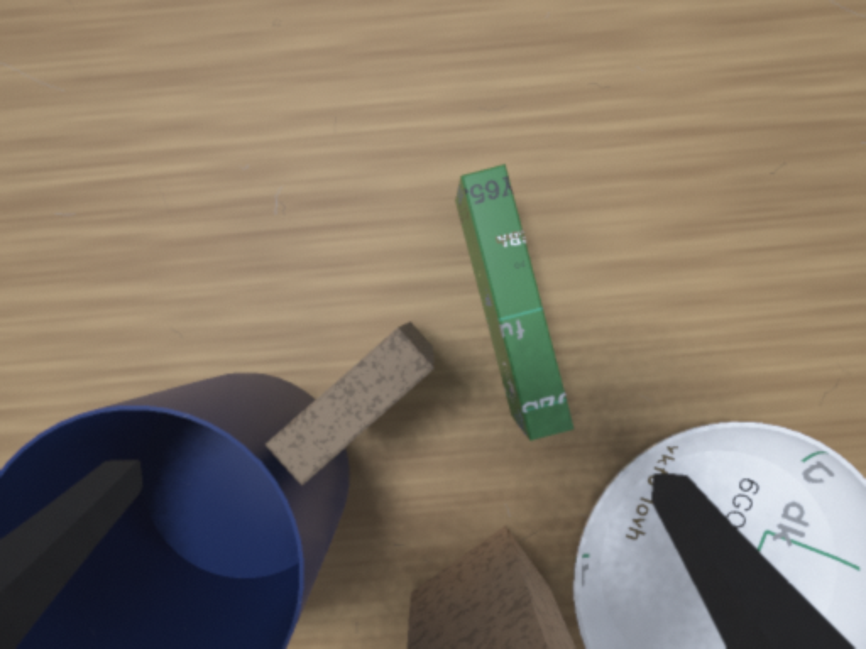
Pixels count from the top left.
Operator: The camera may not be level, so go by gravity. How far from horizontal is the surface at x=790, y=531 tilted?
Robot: About 0 deg
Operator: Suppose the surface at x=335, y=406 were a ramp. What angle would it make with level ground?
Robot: About 0 deg
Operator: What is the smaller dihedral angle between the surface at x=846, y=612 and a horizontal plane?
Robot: About 43 deg
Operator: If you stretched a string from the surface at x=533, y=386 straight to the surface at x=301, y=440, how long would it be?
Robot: About 0.083 metres
